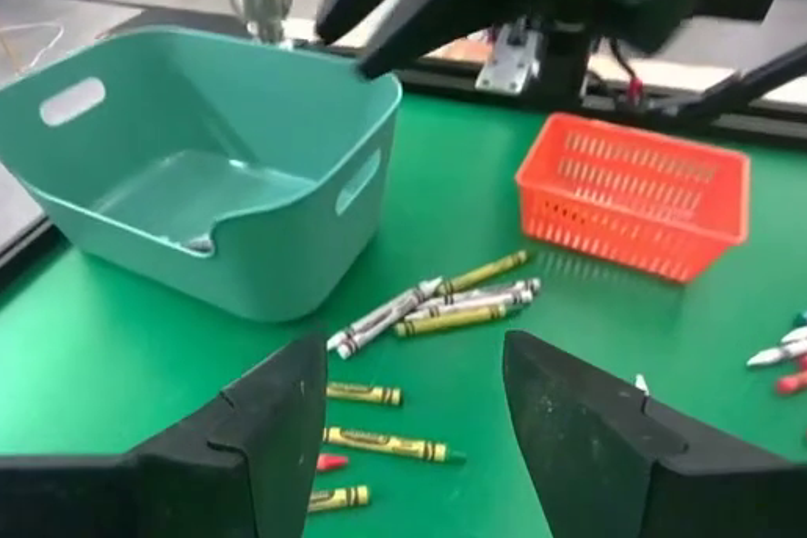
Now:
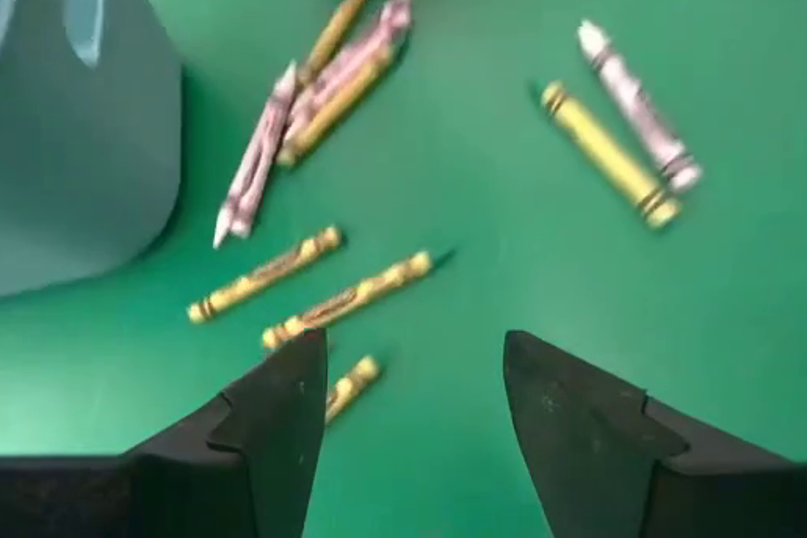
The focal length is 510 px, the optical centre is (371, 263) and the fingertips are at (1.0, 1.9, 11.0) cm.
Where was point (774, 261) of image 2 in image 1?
out of view
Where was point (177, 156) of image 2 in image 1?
[337, 282]
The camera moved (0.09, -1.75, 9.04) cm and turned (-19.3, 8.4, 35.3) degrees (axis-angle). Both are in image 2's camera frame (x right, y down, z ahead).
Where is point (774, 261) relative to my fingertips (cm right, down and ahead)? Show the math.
In image 1: out of view, so can't triangulate
Depth by eye ≈ 18.5 cm
Right of the camera ≈ 14.9 cm
Down from the camera ≈ -0.1 cm
Offset = (right, down, depth) - fingertips = (14.9, -0.1, 18.5) - (1.0, 1.9, 11.0) = (13.9, -2.0, 7.5) cm
If I closed now, would that point be between the fingertips? no
